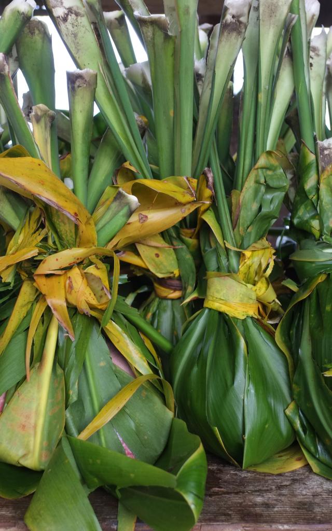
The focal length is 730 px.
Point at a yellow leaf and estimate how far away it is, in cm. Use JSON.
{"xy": [122, 402], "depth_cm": 87.4}
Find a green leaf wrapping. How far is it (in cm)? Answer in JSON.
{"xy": [233, 388], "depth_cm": 90.2}
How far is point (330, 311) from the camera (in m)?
0.925
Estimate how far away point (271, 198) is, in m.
0.993
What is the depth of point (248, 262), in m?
0.975
